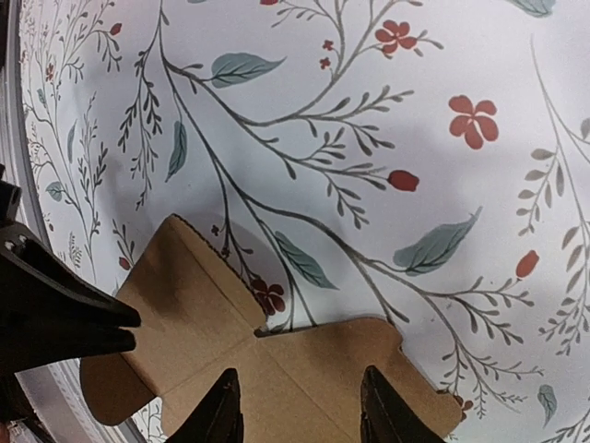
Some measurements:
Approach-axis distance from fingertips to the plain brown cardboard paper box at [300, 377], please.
17 millimetres.
